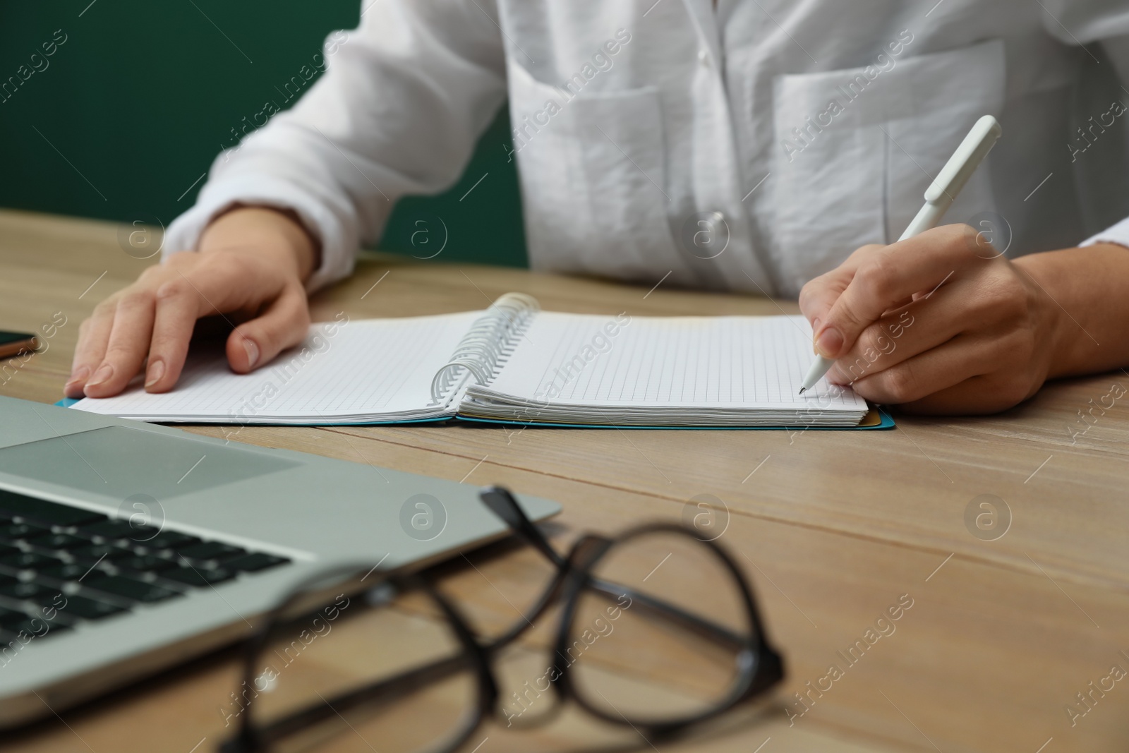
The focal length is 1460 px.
closer one? the spiral notebook at <518, 372> / the shirt pocket at <873, 150>
spiral notebook
So how far away from us is the white pen at <935, 203> in this picture, in m?
0.512
In this picture, how far from the camera is the teal notebook cover at <863, 425>, in m?
0.499
